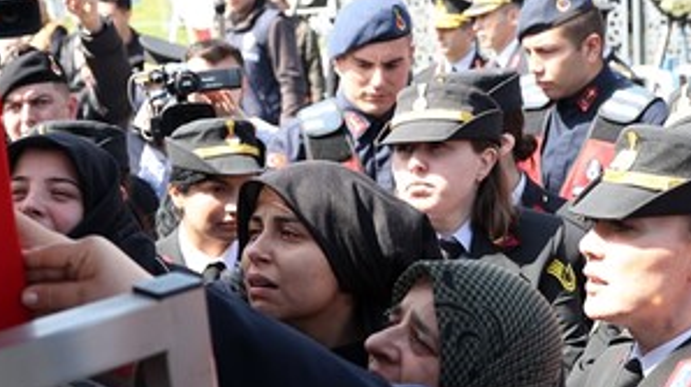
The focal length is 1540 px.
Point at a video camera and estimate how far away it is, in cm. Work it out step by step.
Location: (179, 96)
Opposite edges: (147, 110), (242, 68)
Size in the image = √((242 − 147)² + (110 − 68)²) = 104 px
Real size ≈ 31.2 cm
Depth = focal length × real size / size in the image = 1540 × 31.2 / 104 = 462.0 cm
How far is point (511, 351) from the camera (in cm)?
270.3
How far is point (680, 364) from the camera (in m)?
2.951
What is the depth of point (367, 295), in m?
3.020
